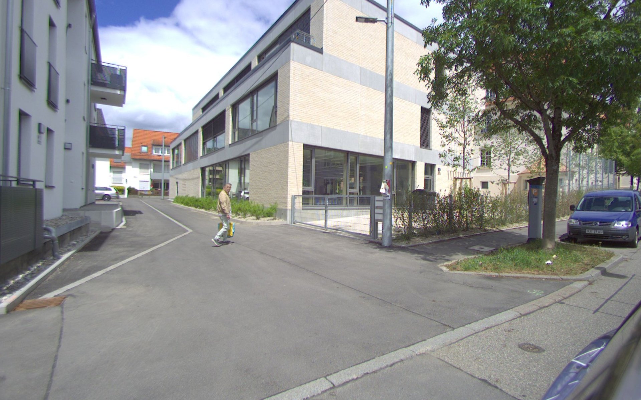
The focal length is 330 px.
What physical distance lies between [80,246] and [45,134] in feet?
11.3

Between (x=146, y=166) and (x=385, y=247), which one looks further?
(x=146, y=166)

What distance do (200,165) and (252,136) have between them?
12.7m

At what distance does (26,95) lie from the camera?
7395 mm

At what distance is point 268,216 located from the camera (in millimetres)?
15754

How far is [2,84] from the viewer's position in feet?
20.5

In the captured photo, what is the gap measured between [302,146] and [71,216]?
9.04m

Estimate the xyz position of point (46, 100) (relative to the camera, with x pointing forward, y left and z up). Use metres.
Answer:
(9.04, 7.34, 2.50)

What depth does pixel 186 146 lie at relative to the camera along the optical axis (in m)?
36.1

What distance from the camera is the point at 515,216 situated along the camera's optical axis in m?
14.7

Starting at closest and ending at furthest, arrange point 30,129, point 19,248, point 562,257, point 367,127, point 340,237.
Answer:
point 19,248 → point 562,257 → point 30,129 → point 340,237 → point 367,127

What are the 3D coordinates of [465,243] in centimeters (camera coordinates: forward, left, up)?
(958, -431, -131)

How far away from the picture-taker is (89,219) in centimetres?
1180

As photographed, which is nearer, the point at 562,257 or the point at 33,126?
the point at 562,257

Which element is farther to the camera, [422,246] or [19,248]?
[422,246]

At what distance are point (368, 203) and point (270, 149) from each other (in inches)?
299

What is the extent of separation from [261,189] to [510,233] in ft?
37.8

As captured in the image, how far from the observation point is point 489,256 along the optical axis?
739 centimetres

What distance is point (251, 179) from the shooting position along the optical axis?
18.7 meters

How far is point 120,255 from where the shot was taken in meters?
7.46

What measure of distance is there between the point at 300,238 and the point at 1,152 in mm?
7082

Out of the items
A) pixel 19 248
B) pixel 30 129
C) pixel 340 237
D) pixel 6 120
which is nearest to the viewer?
pixel 19 248

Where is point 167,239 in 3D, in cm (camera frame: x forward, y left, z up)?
(1015, 456, -129)
